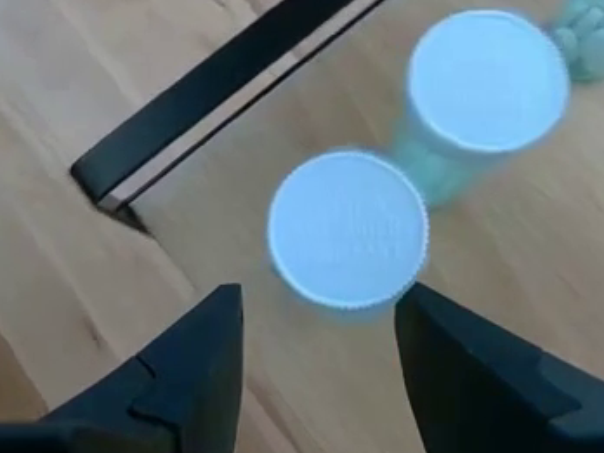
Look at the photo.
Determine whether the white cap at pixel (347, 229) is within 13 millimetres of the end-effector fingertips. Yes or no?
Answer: No
